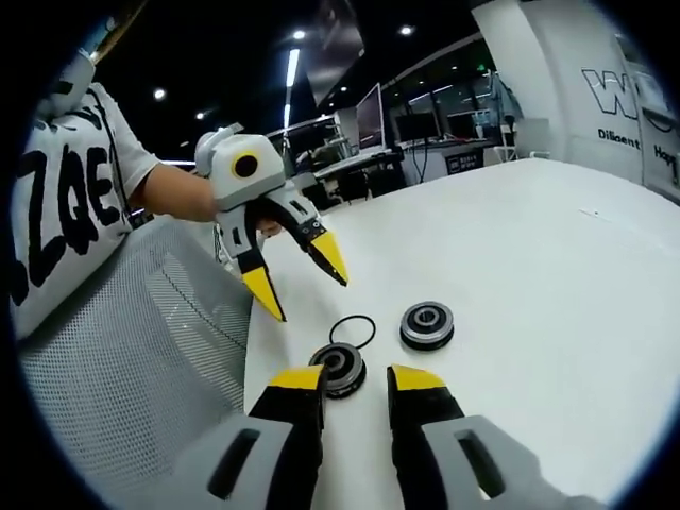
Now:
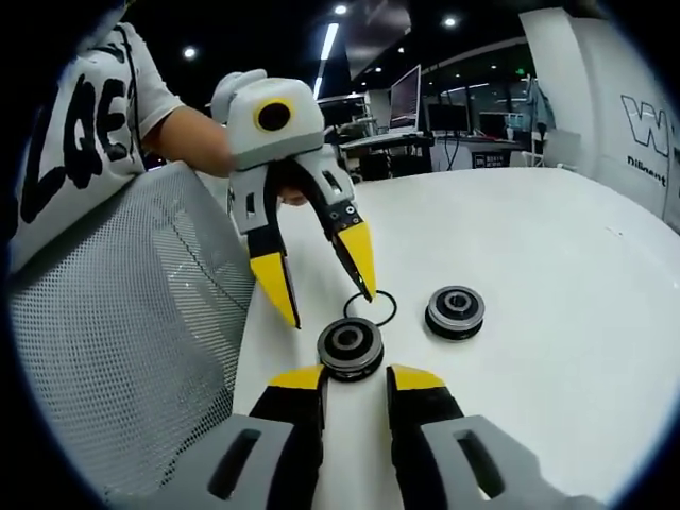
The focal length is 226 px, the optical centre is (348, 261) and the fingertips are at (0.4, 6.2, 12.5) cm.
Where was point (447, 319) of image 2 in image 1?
[419, 334]
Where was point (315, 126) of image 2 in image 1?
[277, 169]
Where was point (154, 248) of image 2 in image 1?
[153, 297]
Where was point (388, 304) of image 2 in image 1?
[368, 326]
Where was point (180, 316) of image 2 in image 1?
[183, 355]
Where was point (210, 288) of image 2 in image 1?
[209, 328]
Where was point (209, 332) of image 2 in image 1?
[213, 367]
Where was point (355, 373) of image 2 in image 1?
[343, 389]
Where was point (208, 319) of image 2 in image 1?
[210, 355]
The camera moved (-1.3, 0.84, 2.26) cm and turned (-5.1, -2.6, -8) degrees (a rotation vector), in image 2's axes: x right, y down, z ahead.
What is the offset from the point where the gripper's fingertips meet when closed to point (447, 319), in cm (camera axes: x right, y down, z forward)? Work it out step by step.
Same point in image 1: (419, 334)
Lens distortion: too large to triangulate
Depth ≈ 13.3 cm
Right of the camera ≈ 6.5 cm
Down from the camera ≈ 3.8 cm
From the fingertips = (right, down, depth) − fingertips = (6.5, 3.8, 13.3) − (0.4, 6.2, 12.5) = (6.1, -2.4, 0.8) cm
Between the fingers? no
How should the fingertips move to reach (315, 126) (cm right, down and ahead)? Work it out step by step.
Same point in image 1: (277, 169)
Lens distortion: too large to triangulate
Depth ≈ 14.7 cm
Right of the camera ≈ -2.5 cm
Down from the camera ≈ -10.1 cm
From the fingertips = (right, down, depth) − fingertips = (-2.5, -10.1, 14.7) − (0.4, 6.2, 12.5) = (-2.9, -16.3, 2.2) cm
Between the fingers? no
